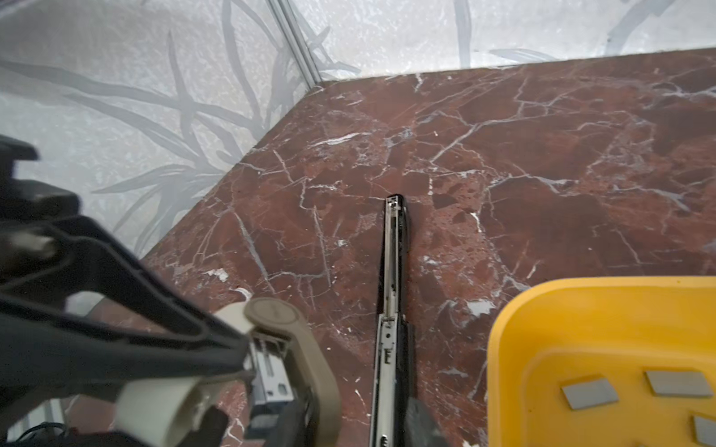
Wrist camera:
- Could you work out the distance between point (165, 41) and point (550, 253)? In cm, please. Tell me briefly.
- About 68.1 cm apart.
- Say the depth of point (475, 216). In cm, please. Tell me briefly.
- Estimated at 32.0 cm.
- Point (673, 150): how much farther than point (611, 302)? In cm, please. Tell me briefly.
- Around 10.5 cm deeper.
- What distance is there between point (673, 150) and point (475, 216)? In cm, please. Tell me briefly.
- Just about 17.7 cm.
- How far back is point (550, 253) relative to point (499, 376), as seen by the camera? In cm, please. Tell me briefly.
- Close to 10.2 cm.
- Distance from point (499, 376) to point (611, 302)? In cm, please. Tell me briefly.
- roughly 8.2 cm
